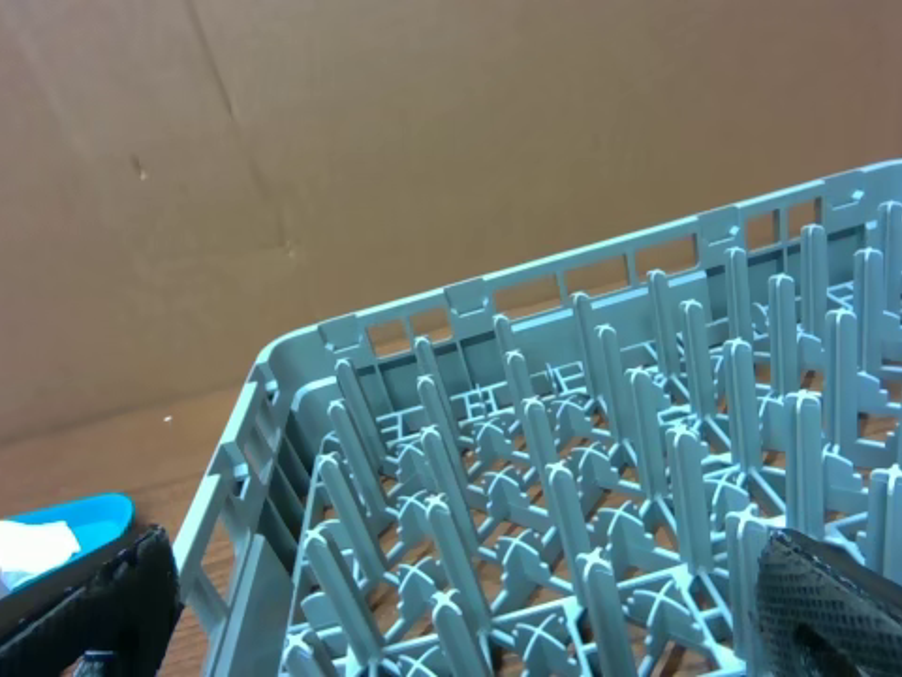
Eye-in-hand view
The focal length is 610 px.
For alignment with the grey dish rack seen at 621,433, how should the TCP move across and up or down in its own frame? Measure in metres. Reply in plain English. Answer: Aligning the claw with the grey dish rack seen at 621,433 in the end effector's frame takes 0.101 metres to the right and 0.153 metres down.
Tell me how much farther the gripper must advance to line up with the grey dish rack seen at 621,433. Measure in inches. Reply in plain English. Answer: The along-axis distance from the fingertips to the grey dish rack seen at 621,433 works out to 10.5 inches.
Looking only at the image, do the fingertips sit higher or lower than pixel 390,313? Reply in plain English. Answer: The fingertips are lower in the image.
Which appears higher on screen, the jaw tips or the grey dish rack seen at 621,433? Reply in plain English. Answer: The grey dish rack seen at 621,433 is higher in the 2D image.
